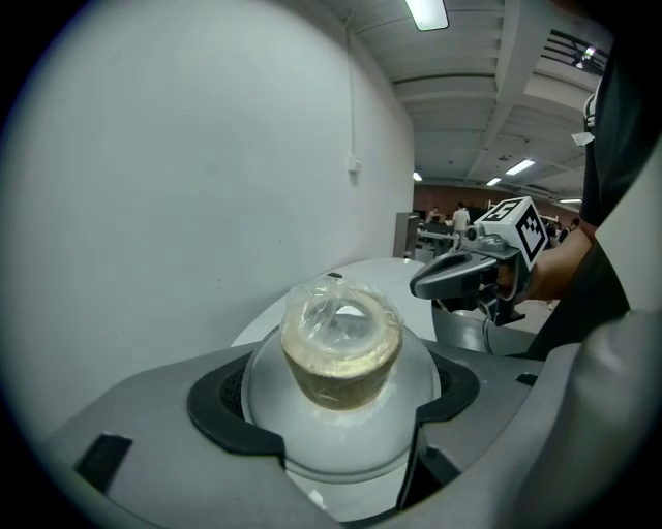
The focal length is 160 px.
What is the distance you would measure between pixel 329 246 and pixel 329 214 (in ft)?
0.550

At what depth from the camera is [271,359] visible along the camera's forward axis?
0.079 meters

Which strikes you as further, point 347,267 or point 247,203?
point 347,267

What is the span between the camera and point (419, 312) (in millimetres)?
497

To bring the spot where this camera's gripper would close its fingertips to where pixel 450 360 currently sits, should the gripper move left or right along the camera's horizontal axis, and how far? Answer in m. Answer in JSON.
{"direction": "right", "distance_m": 0.051}

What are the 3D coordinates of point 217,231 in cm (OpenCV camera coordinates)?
(-33.5, -9.4, 38.9)

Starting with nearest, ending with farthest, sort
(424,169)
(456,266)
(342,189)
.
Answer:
(456,266)
(342,189)
(424,169)

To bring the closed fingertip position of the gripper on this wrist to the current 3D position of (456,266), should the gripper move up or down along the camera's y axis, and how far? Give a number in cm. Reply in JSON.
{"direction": "up", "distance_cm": 5.1}

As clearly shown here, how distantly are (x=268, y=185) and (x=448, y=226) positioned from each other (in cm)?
487.3

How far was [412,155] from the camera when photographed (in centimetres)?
198.5

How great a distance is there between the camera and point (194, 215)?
1.075 feet

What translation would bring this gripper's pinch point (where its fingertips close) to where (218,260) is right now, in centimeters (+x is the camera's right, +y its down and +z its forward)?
(-35.1, -6.4, 29.8)

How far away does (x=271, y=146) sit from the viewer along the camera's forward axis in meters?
0.447

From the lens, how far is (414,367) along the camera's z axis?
0.072 metres

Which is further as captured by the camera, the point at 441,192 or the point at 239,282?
the point at 441,192

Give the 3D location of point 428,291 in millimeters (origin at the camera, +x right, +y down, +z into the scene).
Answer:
(113, 33, 166)

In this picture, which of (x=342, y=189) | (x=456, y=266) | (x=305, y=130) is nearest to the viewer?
(x=456, y=266)

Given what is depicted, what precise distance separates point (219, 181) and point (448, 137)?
4.002m

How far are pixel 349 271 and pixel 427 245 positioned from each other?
15.459 feet

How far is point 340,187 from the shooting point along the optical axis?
31.48 inches

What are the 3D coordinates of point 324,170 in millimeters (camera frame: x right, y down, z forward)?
(-42, -444, 675)

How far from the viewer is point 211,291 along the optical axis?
1.317 feet

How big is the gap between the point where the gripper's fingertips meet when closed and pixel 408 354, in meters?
0.047

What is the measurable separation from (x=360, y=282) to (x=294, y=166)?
575 millimetres

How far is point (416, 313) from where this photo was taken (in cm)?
49.5

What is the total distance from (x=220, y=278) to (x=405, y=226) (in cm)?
180.9

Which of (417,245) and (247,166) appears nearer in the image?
(247,166)
